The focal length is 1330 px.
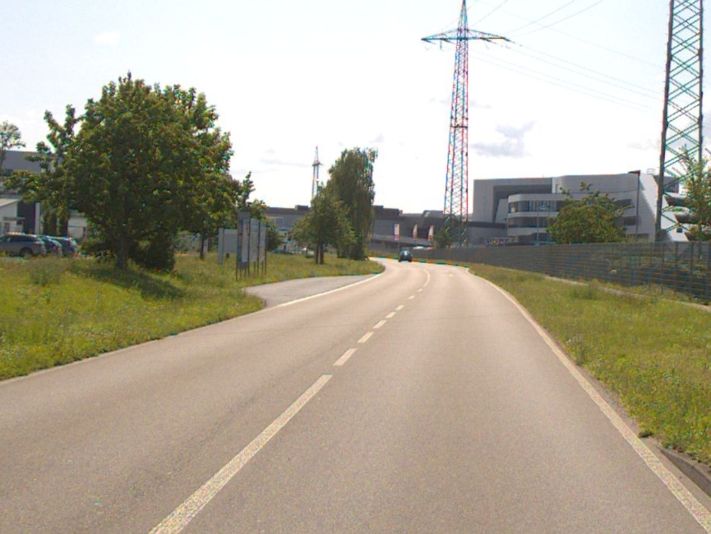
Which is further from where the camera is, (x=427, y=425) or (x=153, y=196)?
(x=153, y=196)

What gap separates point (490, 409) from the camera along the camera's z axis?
13.2m

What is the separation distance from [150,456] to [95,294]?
23.2 m

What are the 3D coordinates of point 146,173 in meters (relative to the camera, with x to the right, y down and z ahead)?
(-6.11, -2.62, 39.41)

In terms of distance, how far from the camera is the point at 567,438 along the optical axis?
36.6ft

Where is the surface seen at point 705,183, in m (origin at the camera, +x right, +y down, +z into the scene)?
(12.85, -2.94, 47.97)

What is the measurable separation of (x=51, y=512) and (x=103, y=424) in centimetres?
388

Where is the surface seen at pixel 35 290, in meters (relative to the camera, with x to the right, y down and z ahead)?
(-6.85, 0.48, 29.05)

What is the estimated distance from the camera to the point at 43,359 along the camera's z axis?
17232 mm

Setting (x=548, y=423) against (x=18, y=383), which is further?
(x=18, y=383)

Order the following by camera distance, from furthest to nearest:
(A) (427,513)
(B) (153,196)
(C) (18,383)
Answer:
(B) (153,196) → (C) (18,383) → (A) (427,513)

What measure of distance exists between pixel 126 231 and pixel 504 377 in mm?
24134

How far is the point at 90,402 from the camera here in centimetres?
1360

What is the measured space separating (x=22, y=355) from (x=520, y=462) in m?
8.92

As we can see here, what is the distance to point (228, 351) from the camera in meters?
20.5

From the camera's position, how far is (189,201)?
1570 inches

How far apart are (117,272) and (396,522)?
31.7m

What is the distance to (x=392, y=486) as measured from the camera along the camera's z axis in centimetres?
878

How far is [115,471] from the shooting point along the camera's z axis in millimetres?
9452

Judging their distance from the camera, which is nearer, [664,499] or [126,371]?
[664,499]

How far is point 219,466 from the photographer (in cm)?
971

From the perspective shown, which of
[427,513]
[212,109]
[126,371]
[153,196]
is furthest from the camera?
[212,109]

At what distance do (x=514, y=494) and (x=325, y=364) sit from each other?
9.66 meters
